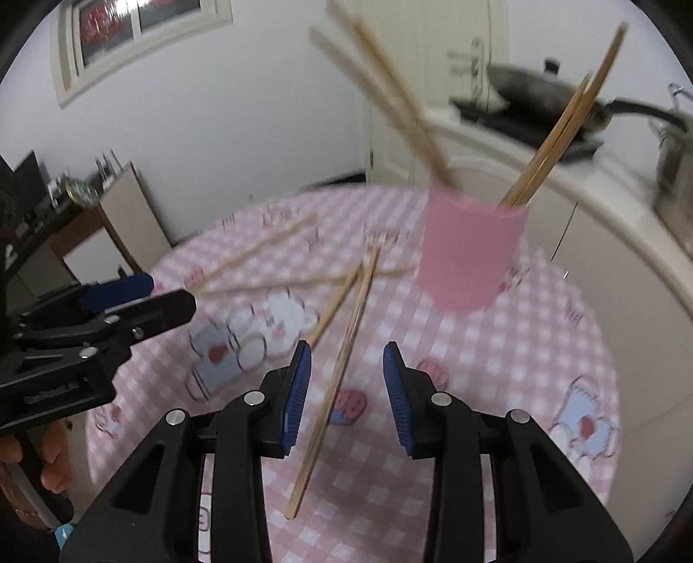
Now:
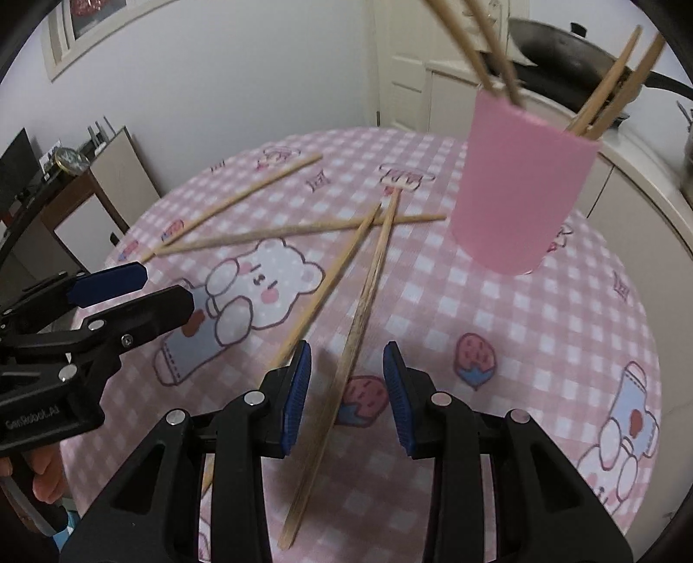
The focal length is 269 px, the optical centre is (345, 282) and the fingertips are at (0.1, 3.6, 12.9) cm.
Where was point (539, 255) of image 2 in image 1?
[490, 294]
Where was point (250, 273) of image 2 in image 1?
[262, 315]
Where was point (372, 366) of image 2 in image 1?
[354, 383]
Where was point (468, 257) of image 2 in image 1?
[431, 300]
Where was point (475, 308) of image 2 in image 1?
[432, 341]
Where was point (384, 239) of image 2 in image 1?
[365, 289]
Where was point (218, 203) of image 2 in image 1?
[232, 256]
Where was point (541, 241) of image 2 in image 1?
[487, 286]
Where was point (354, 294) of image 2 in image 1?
[341, 333]
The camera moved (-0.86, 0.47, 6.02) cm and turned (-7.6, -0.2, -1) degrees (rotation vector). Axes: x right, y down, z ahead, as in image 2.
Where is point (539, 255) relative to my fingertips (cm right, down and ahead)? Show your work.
In image 1: (490, 294)
Lens distortion: too large to triangulate
Estimated depth ≈ 14.9 cm
Right of the camera ≈ 13.4 cm
Down from the camera ≈ -1.9 cm
Offset = (right, down, depth) - fingertips = (13.4, -1.9, 14.9) - (0.1, 3.6, 12.9) = (13.3, -5.5, 2.0) cm
Between the fingers? no
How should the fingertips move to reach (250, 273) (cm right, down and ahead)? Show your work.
In image 1: (262, 315)
Lens distortion: too large to triangulate
Estimated depth ≈ 18.3 cm
Right of the camera ≈ -6.8 cm
Down from the camera ≈ -0.6 cm
Offset = (right, down, depth) - fingertips = (-6.8, -0.6, 18.3) - (0.1, 3.6, 12.9) = (-6.9, -4.2, 5.4) cm
Between the fingers? no
